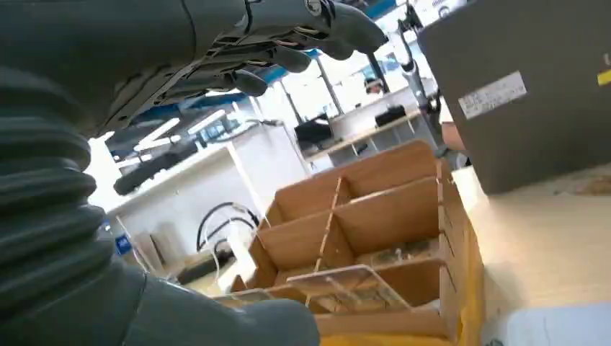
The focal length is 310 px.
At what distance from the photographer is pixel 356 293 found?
0.188 meters

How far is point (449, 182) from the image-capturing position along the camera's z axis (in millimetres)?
256

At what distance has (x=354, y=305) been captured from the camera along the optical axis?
0.656ft

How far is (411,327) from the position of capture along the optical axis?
18.6 cm

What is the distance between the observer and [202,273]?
25.55 inches

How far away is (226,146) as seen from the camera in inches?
23.28

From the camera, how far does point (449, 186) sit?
0.253 metres

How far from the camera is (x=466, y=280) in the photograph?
220 mm

